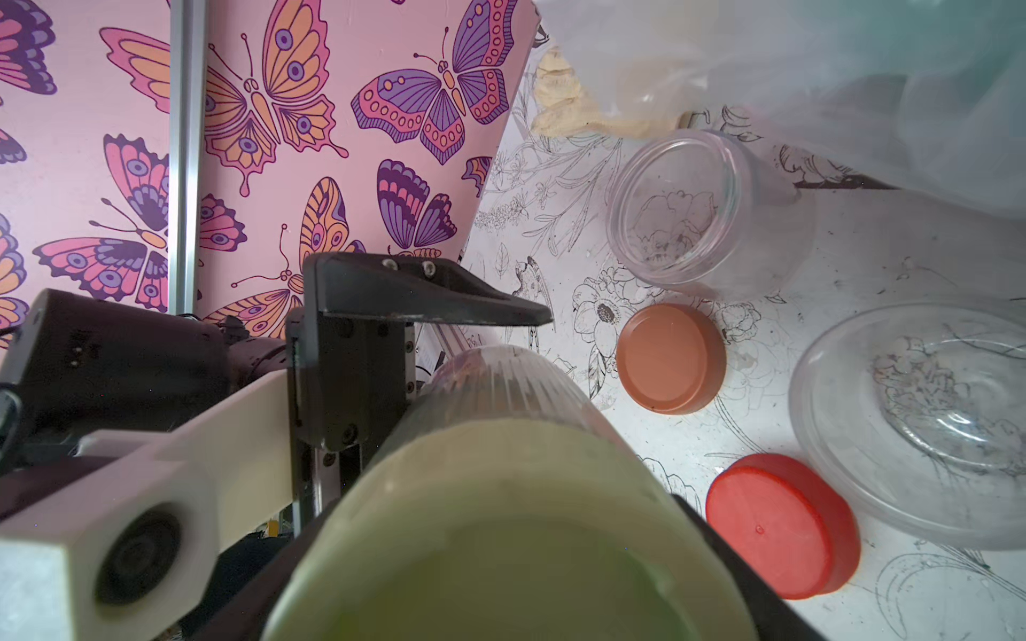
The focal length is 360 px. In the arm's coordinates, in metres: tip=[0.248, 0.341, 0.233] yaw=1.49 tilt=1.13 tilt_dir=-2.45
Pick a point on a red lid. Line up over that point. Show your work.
Red lid: pixel (785, 522)
Spot straight below the gripper: (814, 460)
Offset right in the picture: about -0.009 m
Offset up in the picture: about -0.030 m
Picture right, in the arm's axes = (cos(yaw), sin(yaw)) = (cos(1.49), sin(1.49)) = (0.081, 0.997)
Picture up, in the arm's axes = (-sin(yaw), cos(yaw)) = (-0.997, 0.081)
Move = offset right * picture right + offset up * picture up = -0.009 * (0.081, 0.997) + (-0.030) * (-0.997, 0.081) = (0.029, -0.011) m
Goal = tip + move = (0.248, 0.341) + (0.029, -0.011) = (0.277, 0.330) m
Length of the move = sqrt(0.029^2 + (-0.011)^2) = 0.031 m
Already lined up (within 0.02 m)? 0.031 >= 0.02, so no
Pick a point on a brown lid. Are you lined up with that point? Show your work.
Brown lid: pixel (671, 352)
Spot straight below the gripper: (814, 460)
Offset right in the picture: about -0.072 m
Offset up in the picture: about 0.067 m
Picture right, in the arm's axes = (cos(yaw), sin(yaw)) = (cos(1.49), sin(1.49)) = (0.081, 0.997)
Picture up, in the arm's axes = (-sin(yaw), cos(yaw)) = (-0.997, 0.081)
Move = offset right * picture right + offset up * picture up = -0.072 * (0.081, 0.997) + 0.067 * (-0.997, 0.081) = (-0.073, -0.066) m
Goal = tip + move = (0.248, 0.341) + (-0.073, -0.066) = (0.175, 0.275) m
Length of the move = sqrt((-0.073)^2 + (-0.066)^2) = 0.098 m
Lined up (within 0.02 m)? 0.098 >= 0.02, so no
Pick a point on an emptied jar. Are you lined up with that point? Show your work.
Emptied jar: pixel (710, 225)
Spot straight below the gripper: (814, 460)
Offset right in the picture: about 0.006 m (measured parallel to the ground, though from here the point appears left of the landing spot)
Offset up in the picture: about 0.112 m
Picture right, in the arm's axes = (cos(yaw), sin(yaw)) = (cos(1.49), sin(1.49)) = (0.081, 0.997)
Picture up, in the arm's axes = (-sin(yaw), cos(yaw)) = (-0.997, 0.081)
Move = offset right * picture right + offset up * picture up = 0.006 * (0.081, 0.997) + 0.112 * (-0.997, 0.081) = (-0.111, 0.015) m
Goal = tip + move = (0.248, 0.341) + (-0.111, 0.015) = (0.137, 0.356) m
Length of the move = sqrt((-0.111)^2 + 0.015^2) = 0.112 m
Lined up (within 0.02 m)? 0.112 >= 0.02, so no
